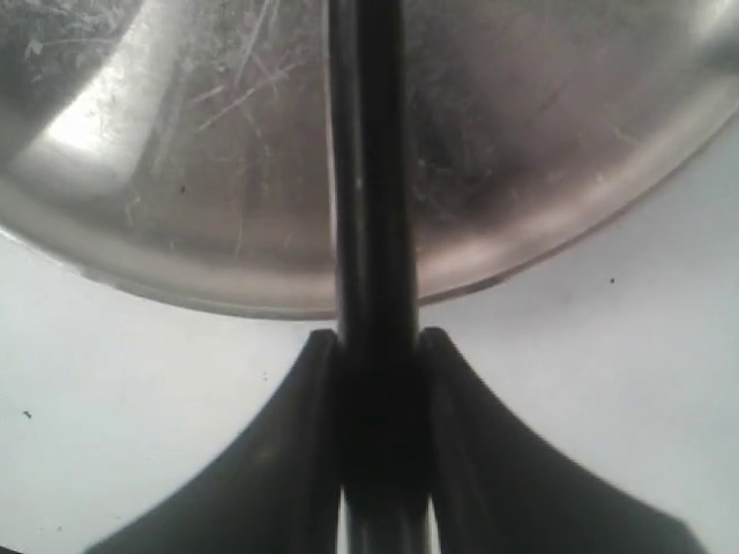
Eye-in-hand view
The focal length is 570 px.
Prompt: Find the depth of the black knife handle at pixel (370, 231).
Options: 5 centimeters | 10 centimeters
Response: 10 centimeters

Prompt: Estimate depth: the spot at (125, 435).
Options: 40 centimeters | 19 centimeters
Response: 19 centimeters

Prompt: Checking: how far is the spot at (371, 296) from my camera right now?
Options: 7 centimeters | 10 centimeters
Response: 10 centimeters

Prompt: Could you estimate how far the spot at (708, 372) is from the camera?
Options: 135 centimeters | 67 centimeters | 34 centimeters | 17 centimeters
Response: 17 centimeters

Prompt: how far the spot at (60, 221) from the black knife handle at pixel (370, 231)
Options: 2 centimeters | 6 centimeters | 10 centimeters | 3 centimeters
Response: 10 centimeters

